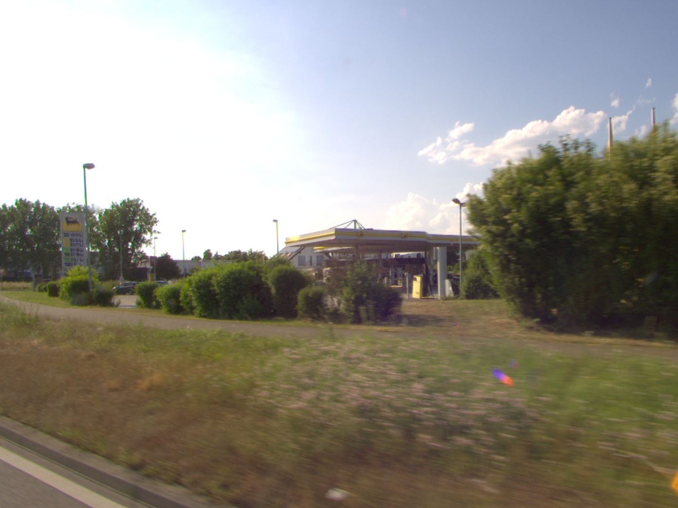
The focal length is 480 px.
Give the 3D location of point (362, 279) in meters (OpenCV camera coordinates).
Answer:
(0.70, 0.71, 13.79)

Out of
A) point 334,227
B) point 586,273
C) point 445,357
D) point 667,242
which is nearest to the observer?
point 445,357

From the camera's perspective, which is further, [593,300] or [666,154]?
[593,300]

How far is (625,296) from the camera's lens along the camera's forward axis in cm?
900

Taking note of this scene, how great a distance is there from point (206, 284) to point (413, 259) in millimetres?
61897

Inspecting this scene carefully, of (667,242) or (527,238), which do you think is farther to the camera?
(527,238)

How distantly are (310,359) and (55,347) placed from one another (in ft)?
21.5

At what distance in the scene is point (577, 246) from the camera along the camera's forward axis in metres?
8.98

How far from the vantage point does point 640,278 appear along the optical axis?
9069mm

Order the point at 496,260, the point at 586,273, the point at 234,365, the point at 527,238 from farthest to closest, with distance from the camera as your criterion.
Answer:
1. the point at 496,260
2. the point at 527,238
3. the point at 586,273
4. the point at 234,365

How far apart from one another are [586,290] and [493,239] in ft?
7.51

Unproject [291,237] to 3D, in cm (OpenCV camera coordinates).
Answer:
(-505, -168, 5359)

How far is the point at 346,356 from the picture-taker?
6066 mm

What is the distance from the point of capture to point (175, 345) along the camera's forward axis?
369 inches

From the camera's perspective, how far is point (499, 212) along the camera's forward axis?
1042 cm

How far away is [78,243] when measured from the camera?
43.1m

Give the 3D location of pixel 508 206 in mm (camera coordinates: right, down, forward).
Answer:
(3709, -996, 10095)

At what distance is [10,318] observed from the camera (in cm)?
1644

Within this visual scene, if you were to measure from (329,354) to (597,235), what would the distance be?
18.9 feet

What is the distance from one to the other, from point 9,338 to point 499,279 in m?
11.4

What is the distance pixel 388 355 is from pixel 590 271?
5.87m

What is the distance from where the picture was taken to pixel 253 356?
7.56m

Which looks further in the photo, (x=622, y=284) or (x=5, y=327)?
(x=5, y=327)
